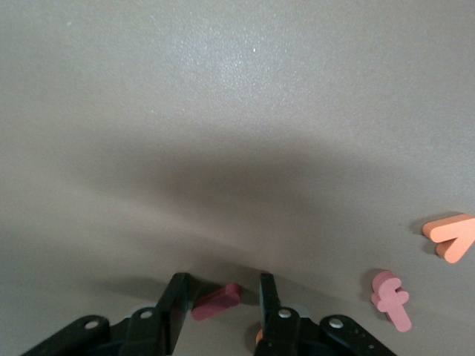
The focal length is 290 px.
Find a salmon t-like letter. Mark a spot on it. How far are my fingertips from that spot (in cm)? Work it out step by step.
Where the fingertips would meet: at (221, 289), depth ≈ 16.4 cm
Salmon t-like letter: at (391, 299), depth ≈ 14.7 cm
Ahead = object depth - fingertip depth = 14.7 - 16.4 = -1.7 cm
Right of the fingertips ≈ 8.9 cm
Down from the fingertips ≈ -0.1 cm
Distance = sqrt(ahead^2 + right^2 + down^2) = sqrt((-1.7)^2 + 8.9^2 + (-0.1)^2) = 9.1 cm
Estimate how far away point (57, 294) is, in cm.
15.7
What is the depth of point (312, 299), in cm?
15.5
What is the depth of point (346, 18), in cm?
12.5
